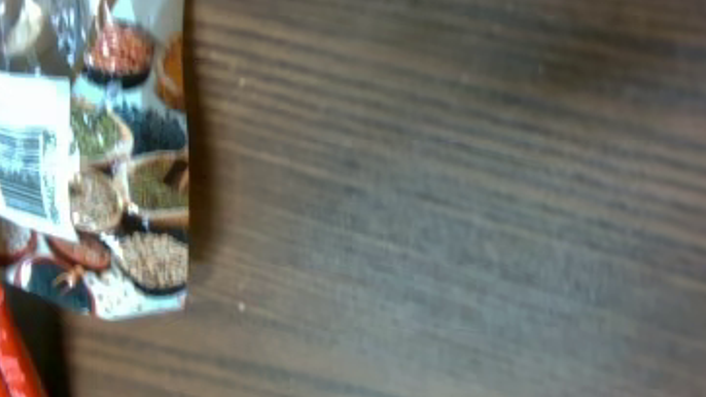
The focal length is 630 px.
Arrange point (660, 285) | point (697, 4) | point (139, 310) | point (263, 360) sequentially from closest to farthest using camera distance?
point (697, 4)
point (660, 285)
point (139, 310)
point (263, 360)

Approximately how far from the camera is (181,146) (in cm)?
13.4

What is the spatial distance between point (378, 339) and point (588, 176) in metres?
0.065

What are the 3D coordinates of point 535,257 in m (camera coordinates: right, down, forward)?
(0.038, 0.013, 0.136)

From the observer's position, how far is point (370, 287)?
15.3 centimetres

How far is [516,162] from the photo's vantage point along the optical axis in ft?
0.421

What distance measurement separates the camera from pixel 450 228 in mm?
139

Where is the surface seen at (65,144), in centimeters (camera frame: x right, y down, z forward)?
(-6.0, -1.1, 12.6)

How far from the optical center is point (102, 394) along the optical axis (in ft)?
0.688

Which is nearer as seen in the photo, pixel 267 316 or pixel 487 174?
pixel 487 174

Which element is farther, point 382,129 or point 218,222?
point 218,222

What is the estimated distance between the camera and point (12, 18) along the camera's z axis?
0.118 meters

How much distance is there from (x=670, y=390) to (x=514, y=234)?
49 millimetres

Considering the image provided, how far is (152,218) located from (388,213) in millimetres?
52

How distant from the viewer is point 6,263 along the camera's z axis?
0.499 ft

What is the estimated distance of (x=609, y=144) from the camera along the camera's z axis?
0.122 metres

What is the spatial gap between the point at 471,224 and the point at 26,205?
0.098m

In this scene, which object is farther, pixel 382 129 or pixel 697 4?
pixel 382 129

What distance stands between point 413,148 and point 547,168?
0.026 meters

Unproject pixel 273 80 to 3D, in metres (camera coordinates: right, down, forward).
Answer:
(-0.017, -0.025, 0.135)

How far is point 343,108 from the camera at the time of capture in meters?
0.134

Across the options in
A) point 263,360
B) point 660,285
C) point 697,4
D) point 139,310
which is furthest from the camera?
point 263,360

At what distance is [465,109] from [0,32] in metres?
0.092
